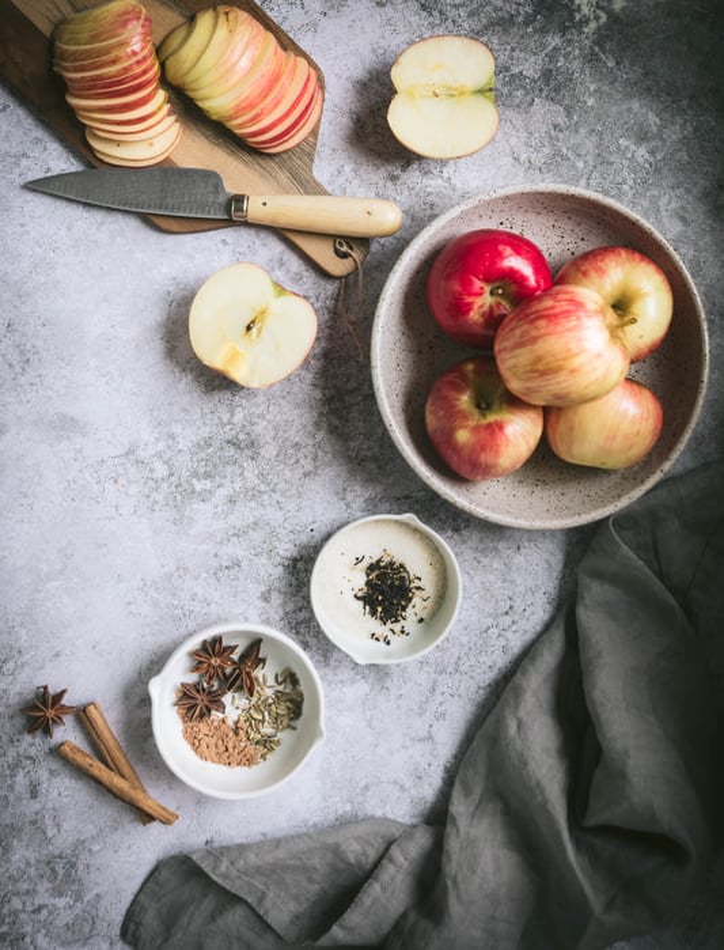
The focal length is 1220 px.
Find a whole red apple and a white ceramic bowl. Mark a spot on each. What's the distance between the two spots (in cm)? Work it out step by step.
Whole red apple: at (561, 347), depth: about 64.3 cm
White ceramic bowl: at (433, 352), depth: about 73.6 cm
Gap in the image plane: about 6.2 cm
Depth gap = 73.6 - 64.3 = 9.3 cm
Straight-line distance = sqrt(gap in the image plane^2 + depth gap^2) = sqrt(6.2^2 + 9.3^2) = 11.2 cm
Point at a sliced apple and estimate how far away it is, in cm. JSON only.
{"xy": [250, 326], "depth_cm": 71.4}
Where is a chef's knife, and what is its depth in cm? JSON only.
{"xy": [222, 203], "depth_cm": 72.5}
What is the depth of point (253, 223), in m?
0.735
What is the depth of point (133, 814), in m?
0.742
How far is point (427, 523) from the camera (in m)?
0.761
